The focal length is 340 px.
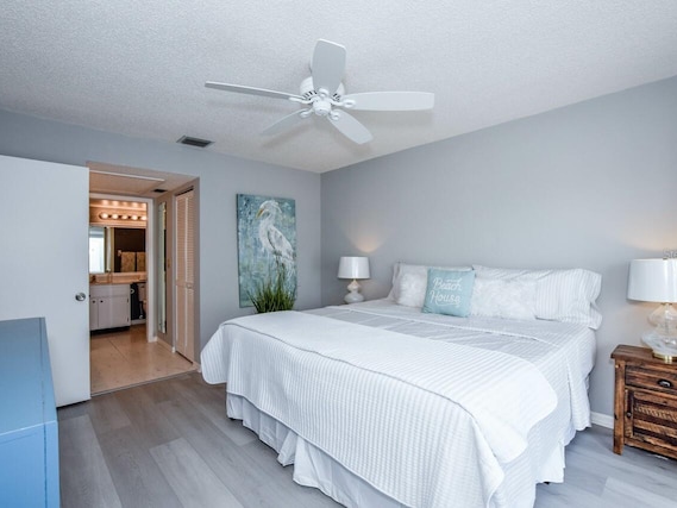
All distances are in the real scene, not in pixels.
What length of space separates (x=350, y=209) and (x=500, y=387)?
3.52 metres

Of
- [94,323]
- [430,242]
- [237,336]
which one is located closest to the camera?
[237,336]

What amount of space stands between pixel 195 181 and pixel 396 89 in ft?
8.51

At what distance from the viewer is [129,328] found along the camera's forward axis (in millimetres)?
5986

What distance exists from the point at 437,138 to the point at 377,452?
3085 mm

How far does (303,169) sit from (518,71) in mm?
3108

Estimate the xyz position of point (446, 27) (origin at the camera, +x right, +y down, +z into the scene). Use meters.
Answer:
(0.57, -1.19, 1.80)

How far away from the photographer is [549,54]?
204cm

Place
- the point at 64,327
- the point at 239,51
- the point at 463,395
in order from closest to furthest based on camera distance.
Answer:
the point at 463,395 < the point at 239,51 < the point at 64,327

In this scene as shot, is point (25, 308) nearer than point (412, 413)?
No

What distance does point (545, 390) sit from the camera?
1.55 metres

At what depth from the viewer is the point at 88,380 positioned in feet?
10.0

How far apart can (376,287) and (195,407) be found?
2409 mm

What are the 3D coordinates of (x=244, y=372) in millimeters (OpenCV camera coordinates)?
(-661, 836, 2403)

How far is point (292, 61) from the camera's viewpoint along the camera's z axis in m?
2.10

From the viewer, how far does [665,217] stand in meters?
2.36

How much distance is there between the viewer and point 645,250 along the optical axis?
2436mm

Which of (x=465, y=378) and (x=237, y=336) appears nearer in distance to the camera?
(x=465, y=378)

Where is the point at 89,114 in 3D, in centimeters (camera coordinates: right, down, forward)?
(-210, -117, 288)

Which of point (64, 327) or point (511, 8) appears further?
point (64, 327)

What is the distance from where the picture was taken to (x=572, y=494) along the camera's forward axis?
183 cm

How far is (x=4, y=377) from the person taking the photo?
1176 millimetres

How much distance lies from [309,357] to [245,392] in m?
0.81
